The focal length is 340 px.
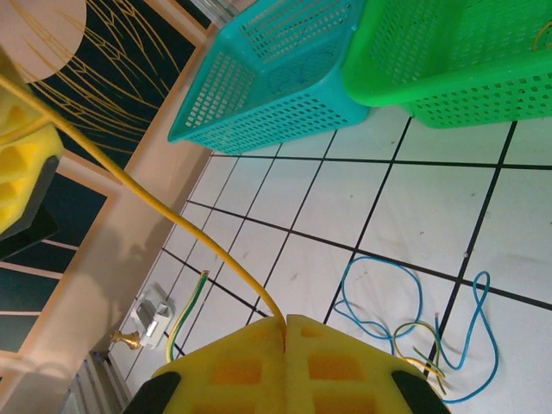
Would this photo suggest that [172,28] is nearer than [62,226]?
No

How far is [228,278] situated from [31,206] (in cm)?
36.5

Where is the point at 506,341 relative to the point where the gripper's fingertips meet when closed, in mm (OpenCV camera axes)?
(149, 51, 127)

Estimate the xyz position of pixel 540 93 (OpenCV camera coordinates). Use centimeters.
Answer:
(17.9, -7.9, 22.9)

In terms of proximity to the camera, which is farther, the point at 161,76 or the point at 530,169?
the point at 161,76

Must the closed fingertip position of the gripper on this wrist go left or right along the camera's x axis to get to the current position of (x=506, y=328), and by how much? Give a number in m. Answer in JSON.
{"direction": "right", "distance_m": 0.151}

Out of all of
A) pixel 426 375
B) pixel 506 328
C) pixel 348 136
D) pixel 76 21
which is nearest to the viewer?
pixel 506 328

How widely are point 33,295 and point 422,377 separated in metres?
0.702

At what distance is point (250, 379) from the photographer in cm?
6.4

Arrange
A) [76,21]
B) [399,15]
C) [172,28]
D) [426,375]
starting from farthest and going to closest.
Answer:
1. [172,28]
2. [76,21]
3. [399,15]
4. [426,375]

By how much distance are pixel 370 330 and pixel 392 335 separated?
0.76 inches

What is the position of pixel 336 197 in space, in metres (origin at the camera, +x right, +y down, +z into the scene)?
(0.069, -0.015, 0.384)

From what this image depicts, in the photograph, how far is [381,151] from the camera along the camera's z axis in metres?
0.368

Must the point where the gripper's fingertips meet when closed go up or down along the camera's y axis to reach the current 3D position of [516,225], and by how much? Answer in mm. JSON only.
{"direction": "up", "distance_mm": 23}

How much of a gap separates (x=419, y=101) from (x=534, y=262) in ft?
0.474

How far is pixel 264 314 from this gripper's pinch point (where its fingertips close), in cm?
29.9

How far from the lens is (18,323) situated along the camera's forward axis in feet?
1.909

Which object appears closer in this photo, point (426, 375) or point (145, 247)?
point (426, 375)

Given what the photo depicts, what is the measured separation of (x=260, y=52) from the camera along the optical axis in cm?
63.2

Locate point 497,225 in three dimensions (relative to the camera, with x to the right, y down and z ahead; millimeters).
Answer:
(167, 11, 255)

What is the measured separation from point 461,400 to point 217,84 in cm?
57.5

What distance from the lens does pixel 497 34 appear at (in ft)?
1.071

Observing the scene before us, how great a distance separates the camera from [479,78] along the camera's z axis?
0.688 ft

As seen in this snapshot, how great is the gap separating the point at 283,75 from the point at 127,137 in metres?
0.315

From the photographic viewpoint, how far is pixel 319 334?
0.256ft

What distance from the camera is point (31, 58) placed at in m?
0.541

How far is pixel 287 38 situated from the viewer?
1.916 feet
